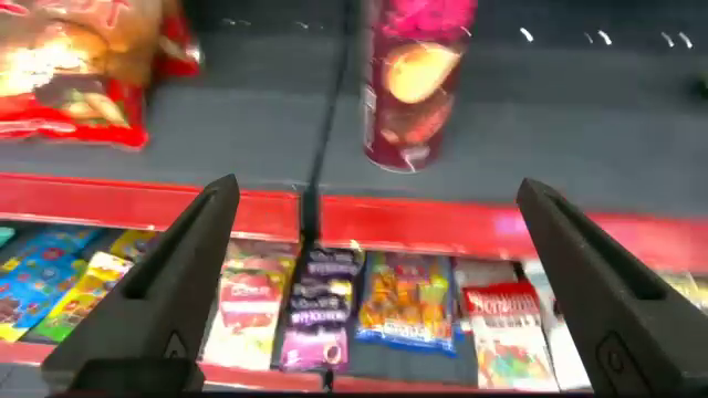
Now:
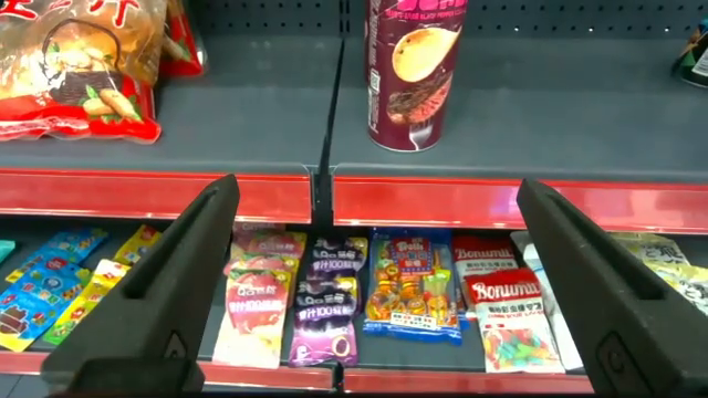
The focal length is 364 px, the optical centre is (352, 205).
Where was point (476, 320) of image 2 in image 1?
[471, 333]
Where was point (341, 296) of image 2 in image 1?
[335, 301]
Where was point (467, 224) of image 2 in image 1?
[464, 250]
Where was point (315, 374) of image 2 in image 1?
[306, 379]
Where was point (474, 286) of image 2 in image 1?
[471, 299]
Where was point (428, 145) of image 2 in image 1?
[425, 166]
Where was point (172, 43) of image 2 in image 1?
[167, 42]
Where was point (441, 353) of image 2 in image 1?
[434, 364]
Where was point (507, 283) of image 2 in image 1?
[505, 297]
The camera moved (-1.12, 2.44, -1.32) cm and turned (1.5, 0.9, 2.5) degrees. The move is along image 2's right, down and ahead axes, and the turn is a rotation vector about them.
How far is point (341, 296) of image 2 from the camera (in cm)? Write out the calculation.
In image 1: (335, 301)
Lens distortion: small
Without the rotation = (335, 301) rotated by (-1.5, -0.9, -2.5) degrees = (334, 312)
Disparity in y = 312 - 296 = 16 px
Pixels from centre = 312 - 205 = 107 px
Depth = (focal length · move down - pixels from centre · move ahead) / disparity = (364 · 2.44 - 107 · (-1.32)) / 16 = (888.16 - (-141.24)) / 16 = 1029.4 / 16 = 64.3 cm
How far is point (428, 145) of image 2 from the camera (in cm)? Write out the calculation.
In image 1: (425, 166)
Lens distortion: small
Without the rotation = (425, 166) rotated by (-1.5, -0.9, -2.5) degrees = (417, 173)
Disparity in y = 173 - 145 = 28 px
Pixels from centre = 173 - 205 = -32 px
Depth = (focal length · move down - pixels from centre · move ahead) / disparity = (364 · 2.44 - (-32) · (-1.32)) / 28 = (888.16 - 42.24) / 28 = 845.92 / 28 = 30.2 cm
